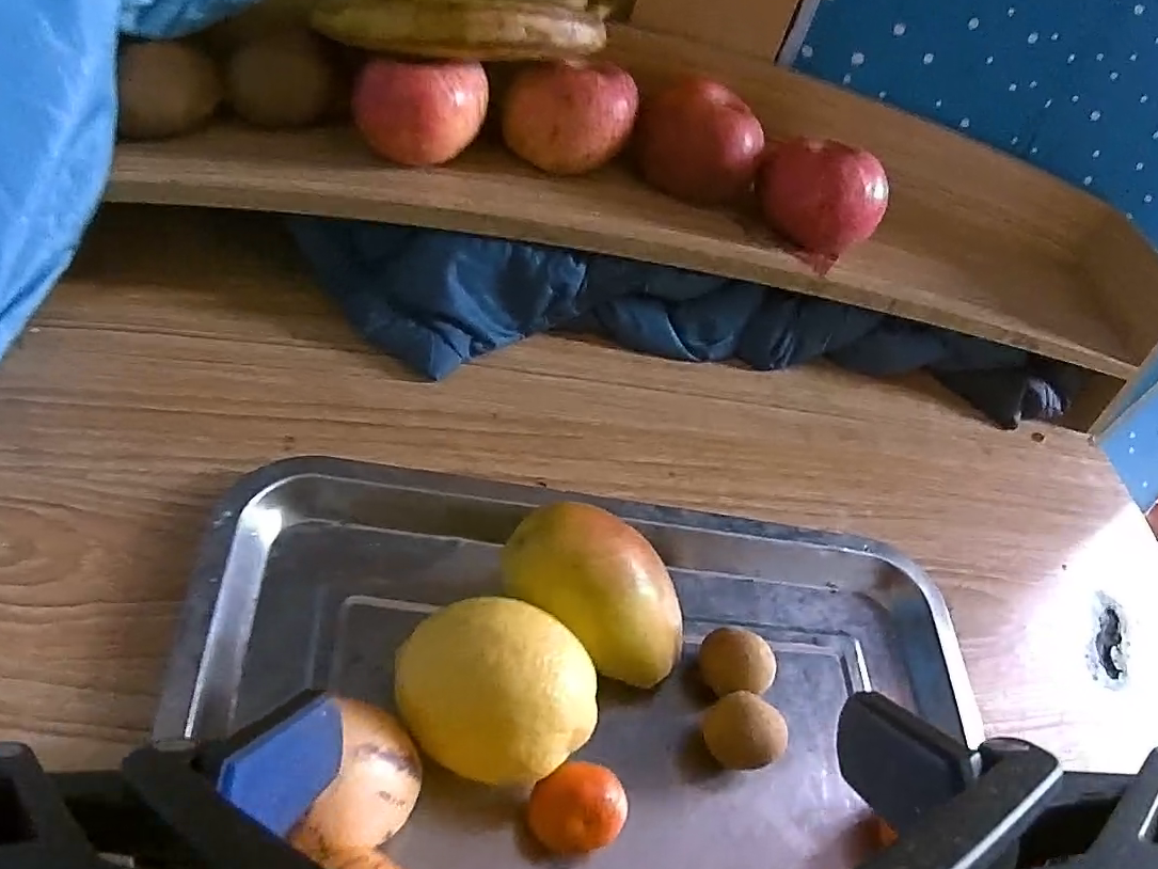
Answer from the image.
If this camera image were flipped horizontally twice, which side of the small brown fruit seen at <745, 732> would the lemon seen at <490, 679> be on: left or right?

Left

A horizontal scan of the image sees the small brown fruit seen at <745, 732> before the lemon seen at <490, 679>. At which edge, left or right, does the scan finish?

Left

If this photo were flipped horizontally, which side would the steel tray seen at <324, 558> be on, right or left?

Right

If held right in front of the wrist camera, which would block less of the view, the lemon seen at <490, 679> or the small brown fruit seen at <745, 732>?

The small brown fruit

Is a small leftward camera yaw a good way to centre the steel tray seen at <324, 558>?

Yes

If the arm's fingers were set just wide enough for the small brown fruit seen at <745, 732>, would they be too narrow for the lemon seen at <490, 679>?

Yes

